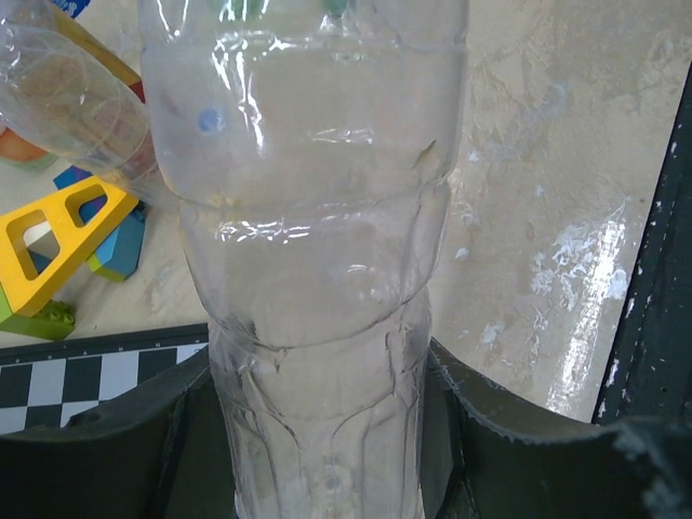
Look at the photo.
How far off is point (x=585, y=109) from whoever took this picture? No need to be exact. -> Approximately 12 inches.
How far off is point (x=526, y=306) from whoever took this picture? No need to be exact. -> Approximately 11 inches.
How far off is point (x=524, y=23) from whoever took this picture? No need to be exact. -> Approximately 13 inches.
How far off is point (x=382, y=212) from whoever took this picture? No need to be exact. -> Approximately 3 inches.
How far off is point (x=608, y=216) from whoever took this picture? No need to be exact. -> Approximately 11 inches.
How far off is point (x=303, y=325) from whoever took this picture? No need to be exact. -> Approximately 3 inches.
